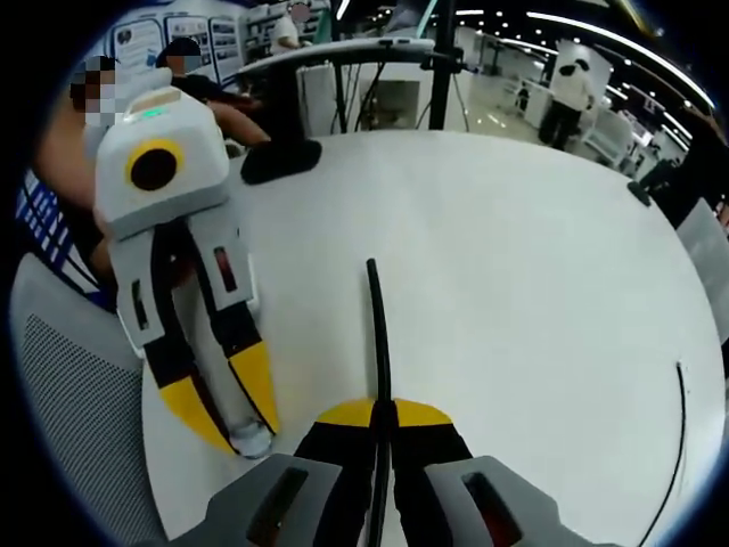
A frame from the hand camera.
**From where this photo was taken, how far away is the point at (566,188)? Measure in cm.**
About 25.6 cm

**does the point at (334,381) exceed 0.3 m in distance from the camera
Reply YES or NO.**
NO

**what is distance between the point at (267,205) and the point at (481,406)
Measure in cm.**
About 24.4 cm

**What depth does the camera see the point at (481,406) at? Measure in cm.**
About 12.0 cm

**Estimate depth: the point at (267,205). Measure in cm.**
About 21.2 cm

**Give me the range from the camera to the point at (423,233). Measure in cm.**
About 19.1 cm

